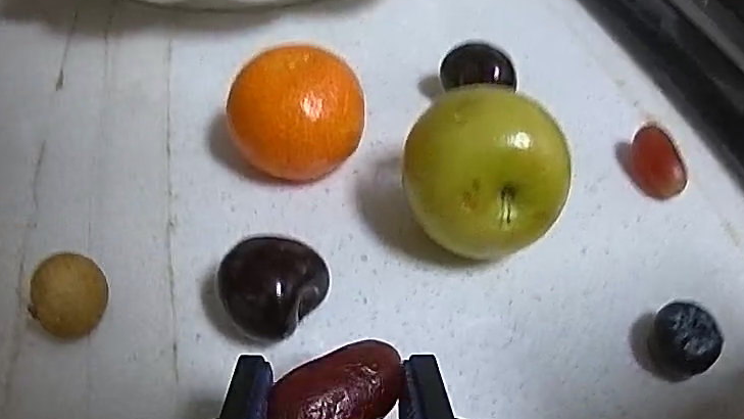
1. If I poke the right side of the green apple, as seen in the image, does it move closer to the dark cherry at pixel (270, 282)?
yes
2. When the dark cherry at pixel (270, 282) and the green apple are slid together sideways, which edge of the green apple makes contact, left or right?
left
